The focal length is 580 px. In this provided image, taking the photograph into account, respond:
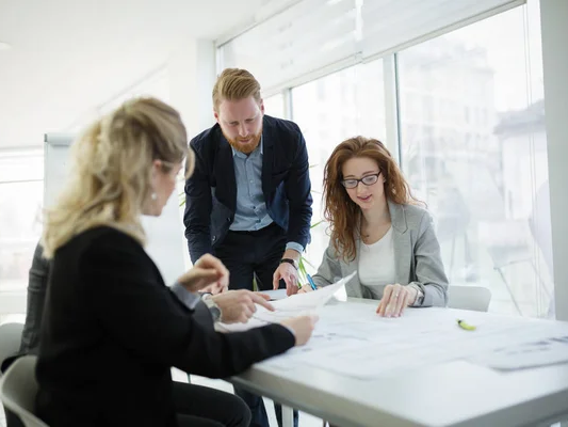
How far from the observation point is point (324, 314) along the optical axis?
5.68ft

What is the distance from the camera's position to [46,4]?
4440 mm

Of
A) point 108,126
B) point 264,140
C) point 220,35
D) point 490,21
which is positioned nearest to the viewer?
point 108,126

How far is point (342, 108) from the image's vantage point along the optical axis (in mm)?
4350

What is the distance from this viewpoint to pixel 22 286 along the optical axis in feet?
40.7

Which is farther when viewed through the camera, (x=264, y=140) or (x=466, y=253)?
(x=466, y=253)

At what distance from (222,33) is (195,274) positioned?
176 inches

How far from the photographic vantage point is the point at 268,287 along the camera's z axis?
261cm

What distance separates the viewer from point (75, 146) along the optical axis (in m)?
1.17

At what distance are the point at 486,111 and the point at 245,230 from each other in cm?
159

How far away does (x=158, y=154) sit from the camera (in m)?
1.15

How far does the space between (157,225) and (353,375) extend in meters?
3.02

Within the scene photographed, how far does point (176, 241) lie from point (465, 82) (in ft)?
6.84

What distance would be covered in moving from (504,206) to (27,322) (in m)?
2.54

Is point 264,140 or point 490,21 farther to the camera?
point 490,21

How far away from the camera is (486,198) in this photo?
3258 mm

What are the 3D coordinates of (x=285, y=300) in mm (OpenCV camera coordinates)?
(3, 261, 1741)

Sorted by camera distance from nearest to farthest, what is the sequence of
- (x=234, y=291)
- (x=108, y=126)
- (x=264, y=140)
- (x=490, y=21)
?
(x=108, y=126) → (x=234, y=291) → (x=264, y=140) → (x=490, y=21)

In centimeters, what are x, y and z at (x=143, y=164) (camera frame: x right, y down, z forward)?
(-27, -9, 110)

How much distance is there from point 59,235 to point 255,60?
14.0 feet

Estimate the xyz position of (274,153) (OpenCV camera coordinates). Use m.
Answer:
(-0.04, -0.27, 2.58)

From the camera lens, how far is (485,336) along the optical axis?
1318 millimetres

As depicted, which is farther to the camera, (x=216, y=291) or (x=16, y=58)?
(x=16, y=58)
